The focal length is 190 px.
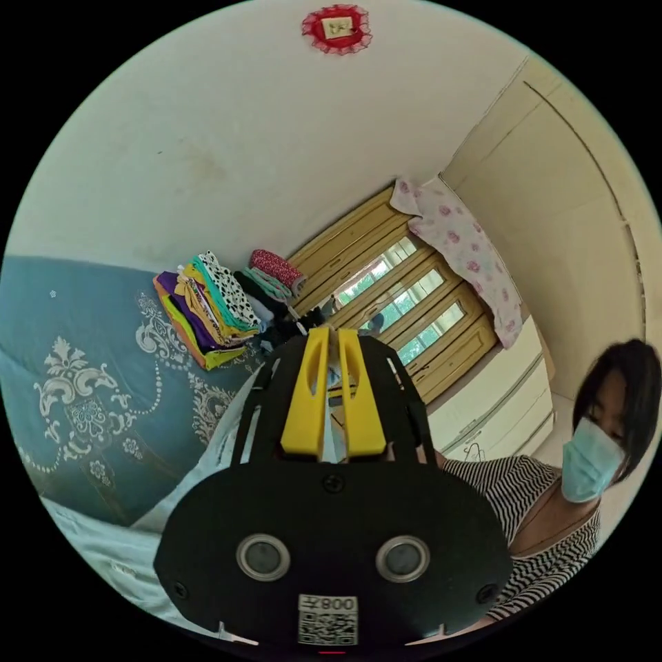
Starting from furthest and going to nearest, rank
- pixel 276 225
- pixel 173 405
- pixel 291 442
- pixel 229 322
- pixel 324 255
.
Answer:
pixel 324 255 → pixel 276 225 → pixel 229 322 → pixel 173 405 → pixel 291 442

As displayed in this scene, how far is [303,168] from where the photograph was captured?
0.69m

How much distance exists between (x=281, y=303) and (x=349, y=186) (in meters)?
0.88

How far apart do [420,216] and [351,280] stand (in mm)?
780

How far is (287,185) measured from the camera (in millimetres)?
737

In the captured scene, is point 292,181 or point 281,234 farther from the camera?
point 281,234

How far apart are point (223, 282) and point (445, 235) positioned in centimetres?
158.8

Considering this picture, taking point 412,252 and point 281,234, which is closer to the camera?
point 281,234

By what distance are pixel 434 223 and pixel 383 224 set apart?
43.5 centimetres

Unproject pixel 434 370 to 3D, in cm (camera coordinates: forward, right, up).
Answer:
(153.6, 87.0, -30.0)

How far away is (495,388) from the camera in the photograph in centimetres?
149.7

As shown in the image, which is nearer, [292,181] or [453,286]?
[292,181]

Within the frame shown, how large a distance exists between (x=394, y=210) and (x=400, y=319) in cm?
87.9

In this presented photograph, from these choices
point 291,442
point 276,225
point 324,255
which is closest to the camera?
point 291,442

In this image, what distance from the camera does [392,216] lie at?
129.9 cm

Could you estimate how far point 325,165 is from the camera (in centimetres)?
75.6

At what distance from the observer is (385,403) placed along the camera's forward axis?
76mm

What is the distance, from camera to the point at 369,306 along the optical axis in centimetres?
148.6

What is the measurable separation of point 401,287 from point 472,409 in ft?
4.54

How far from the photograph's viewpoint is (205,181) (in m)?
0.44

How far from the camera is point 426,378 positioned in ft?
5.08

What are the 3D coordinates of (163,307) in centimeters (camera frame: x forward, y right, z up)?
(52.0, -59.7, 9.8)

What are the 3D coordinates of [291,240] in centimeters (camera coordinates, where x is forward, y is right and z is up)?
(123.2, -29.3, 66.1)
